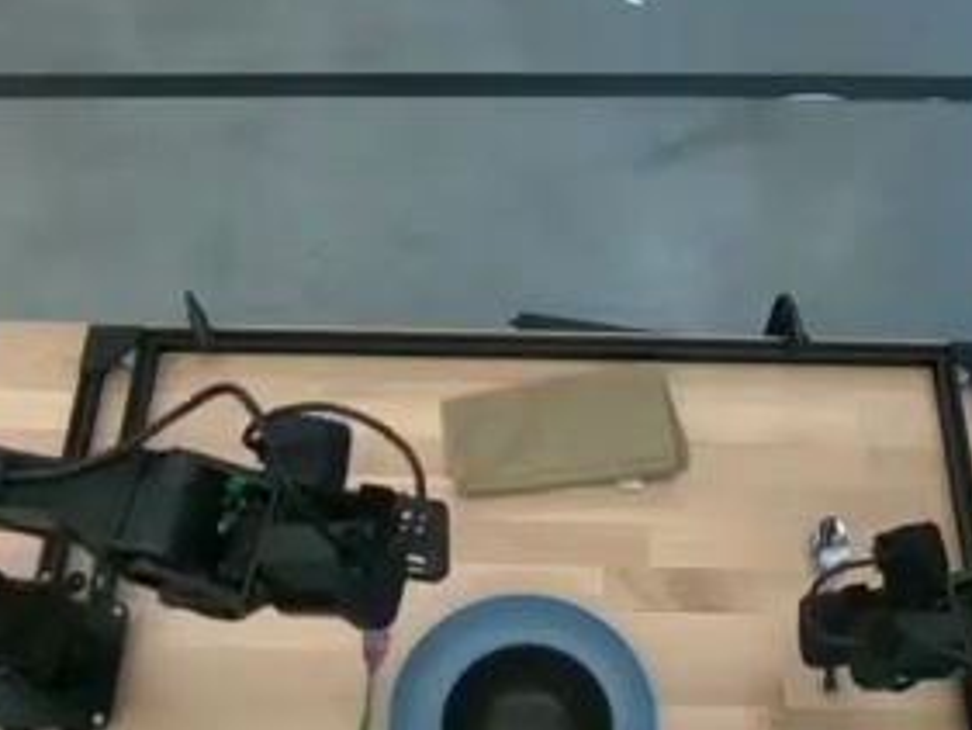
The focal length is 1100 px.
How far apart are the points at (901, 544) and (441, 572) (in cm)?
41.4
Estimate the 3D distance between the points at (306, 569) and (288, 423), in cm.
14.0
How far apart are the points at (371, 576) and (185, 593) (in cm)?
10.6
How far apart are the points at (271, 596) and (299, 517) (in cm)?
7.6
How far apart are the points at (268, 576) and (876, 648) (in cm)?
46.5
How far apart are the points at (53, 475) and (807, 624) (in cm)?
60.8
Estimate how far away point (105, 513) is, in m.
0.61
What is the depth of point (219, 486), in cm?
63.7
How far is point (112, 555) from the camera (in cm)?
61.6
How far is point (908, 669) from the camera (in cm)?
82.4
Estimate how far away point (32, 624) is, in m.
0.90
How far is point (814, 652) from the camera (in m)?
0.94
